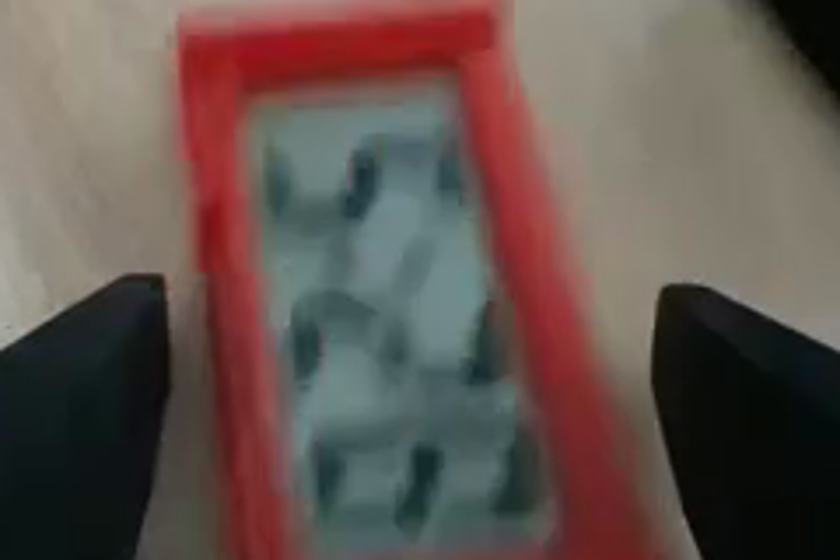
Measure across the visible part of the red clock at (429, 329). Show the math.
Physical size ≈ 3.4 cm
Edge pixels: (215, 360), (578, 308)
Size in pixels = √((578 − 215)² + (360 − 308)²) = 367 px
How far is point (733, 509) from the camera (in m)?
0.089
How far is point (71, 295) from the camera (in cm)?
11.7
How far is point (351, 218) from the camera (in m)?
0.109
